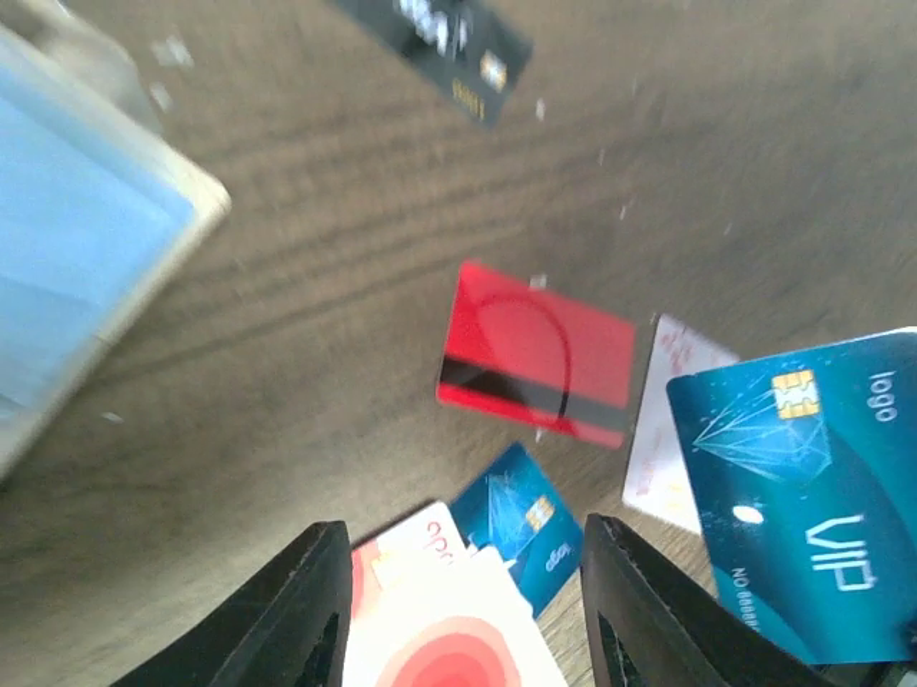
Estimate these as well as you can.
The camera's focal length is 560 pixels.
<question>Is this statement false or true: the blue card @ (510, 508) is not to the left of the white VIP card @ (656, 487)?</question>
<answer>false</answer>
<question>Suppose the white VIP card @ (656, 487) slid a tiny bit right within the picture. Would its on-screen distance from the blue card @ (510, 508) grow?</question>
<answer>yes</answer>
